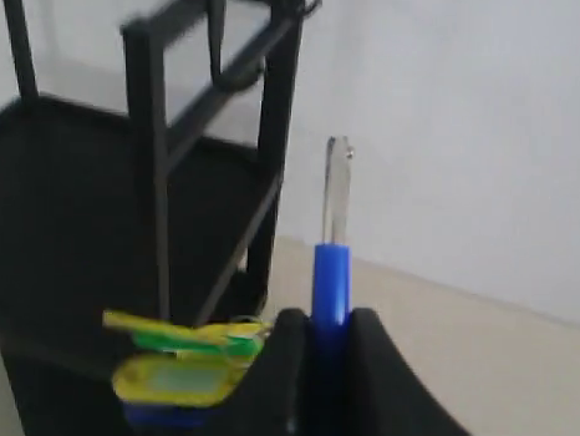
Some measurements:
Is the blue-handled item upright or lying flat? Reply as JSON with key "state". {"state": "upright"}
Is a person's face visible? No, none is visible.
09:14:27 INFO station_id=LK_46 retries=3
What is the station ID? The station ID is LK_46.
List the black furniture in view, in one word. Rack
Find the depth of the surface at x=342, y=72. Use centimetres. approx. 54.0 centimeters
Could you estimate how far the surface at x=566, y=355 is from the camera in centimetres? approx. 60.9 centimeters
Does the camera see the point at x=230, y=74 from a shorter distance than the surface at x=426, y=297? yes
